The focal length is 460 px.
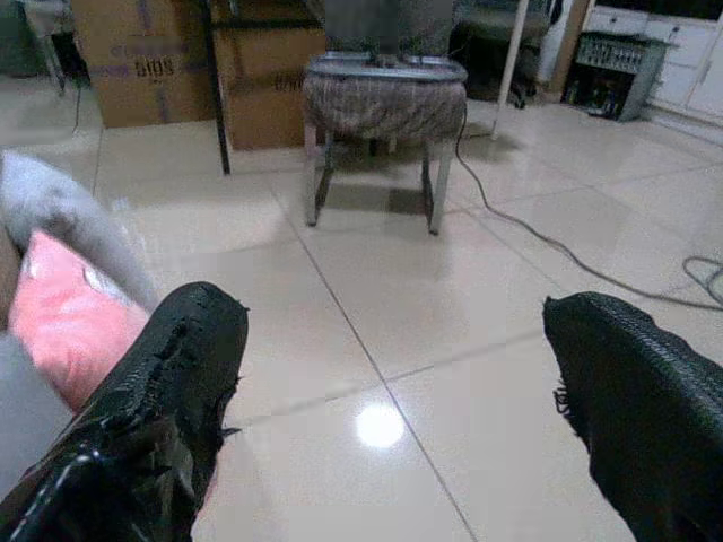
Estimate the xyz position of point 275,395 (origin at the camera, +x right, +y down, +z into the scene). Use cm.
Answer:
(-15.6, 23.4, 83.9)

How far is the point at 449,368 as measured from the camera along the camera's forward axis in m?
0.903

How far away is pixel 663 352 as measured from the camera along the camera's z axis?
70 millimetres

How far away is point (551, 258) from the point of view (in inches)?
47.98

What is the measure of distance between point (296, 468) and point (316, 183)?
1.006 meters

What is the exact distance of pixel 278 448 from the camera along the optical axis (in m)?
0.756

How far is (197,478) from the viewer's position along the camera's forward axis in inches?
2.80

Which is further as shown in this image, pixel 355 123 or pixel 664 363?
pixel 355 123

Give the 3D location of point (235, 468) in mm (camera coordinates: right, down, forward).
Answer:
(-197, 316, 724)

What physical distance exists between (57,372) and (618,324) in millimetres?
505

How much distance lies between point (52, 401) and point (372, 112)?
875mm

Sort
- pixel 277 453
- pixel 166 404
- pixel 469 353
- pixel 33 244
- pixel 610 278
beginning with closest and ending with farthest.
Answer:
1. pixel 166 404
2. pixel 33 244
3. pixel 277 453
4. pixel 469 353
5. pixel 610 278

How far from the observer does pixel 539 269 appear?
1.173m

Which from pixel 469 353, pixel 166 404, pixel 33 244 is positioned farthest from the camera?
pixel 469 353

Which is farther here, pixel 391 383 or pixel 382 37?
pixel 382 37

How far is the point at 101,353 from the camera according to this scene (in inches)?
19.85

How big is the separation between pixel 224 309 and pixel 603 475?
0.074 metres

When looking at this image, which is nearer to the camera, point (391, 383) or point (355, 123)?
point (391, 383)

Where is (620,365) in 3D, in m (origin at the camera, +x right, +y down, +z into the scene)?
(0.043, 0.016, 0.076)

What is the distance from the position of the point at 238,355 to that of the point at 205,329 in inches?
0.90

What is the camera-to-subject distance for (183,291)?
0.278ft

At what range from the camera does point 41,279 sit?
0.537 meters

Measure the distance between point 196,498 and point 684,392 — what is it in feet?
0.240
